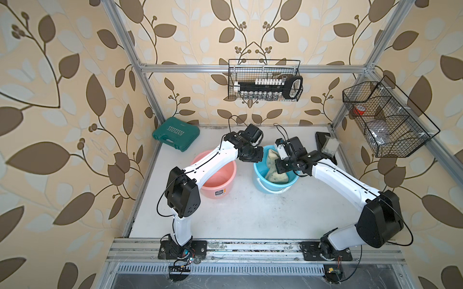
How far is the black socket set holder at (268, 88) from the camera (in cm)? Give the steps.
Opposite edges: (268, 78), (268, 98)
True size ≈ 10.1 cm
Size in pixels = 98 − 78 = 20 px
Focal length ≈ 180 px
Distance from the camera = focal length × true size / size in pixels = 180 × 10.1 / 20 = 90.9 cm
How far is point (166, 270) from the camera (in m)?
0.714
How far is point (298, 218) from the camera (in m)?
0.841
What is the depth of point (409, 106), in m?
0.719
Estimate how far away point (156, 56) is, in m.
0.908
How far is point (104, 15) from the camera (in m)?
0.738
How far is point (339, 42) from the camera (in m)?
0.848
